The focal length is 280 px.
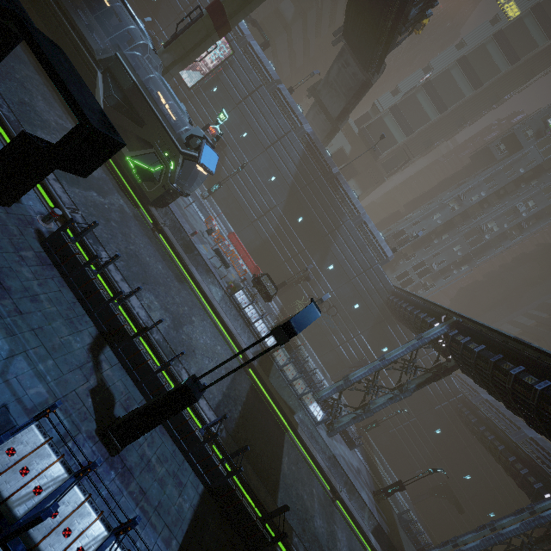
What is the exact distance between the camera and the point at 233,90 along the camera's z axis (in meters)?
31.4

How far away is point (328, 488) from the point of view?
17.3 metres

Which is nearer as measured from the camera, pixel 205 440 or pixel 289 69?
pixel 205 440

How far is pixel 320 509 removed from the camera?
50.5ft

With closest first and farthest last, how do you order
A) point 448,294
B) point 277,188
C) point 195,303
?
point 195,303 → point 277,188 → point 448,294

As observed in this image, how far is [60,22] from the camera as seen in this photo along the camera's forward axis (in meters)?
15.2

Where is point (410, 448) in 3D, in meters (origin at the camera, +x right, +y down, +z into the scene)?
(16.25, 20.92, 33.22)

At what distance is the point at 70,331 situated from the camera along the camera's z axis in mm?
7066

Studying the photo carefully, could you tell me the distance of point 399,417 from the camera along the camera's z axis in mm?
33000

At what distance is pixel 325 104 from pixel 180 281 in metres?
29.8

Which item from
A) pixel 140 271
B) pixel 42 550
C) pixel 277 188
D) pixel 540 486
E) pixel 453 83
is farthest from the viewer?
pixel 453 83

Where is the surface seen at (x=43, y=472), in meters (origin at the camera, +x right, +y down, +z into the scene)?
(-3.80, 3.22, 4.52)

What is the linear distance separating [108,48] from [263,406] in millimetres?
24404

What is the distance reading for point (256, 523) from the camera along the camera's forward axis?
790cm

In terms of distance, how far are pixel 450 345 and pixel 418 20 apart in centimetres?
2508

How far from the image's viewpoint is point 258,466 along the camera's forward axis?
41.6 feet

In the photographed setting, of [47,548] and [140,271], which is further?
[140,271]

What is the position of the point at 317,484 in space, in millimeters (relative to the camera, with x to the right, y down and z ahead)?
(2541, 12705, 16766)

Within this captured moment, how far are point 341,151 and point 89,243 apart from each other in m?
48.1

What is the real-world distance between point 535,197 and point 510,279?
20.0 m

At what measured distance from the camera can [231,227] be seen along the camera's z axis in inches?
1286

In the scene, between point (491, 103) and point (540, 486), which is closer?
point (540, 486)

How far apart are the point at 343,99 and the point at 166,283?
1168 inches
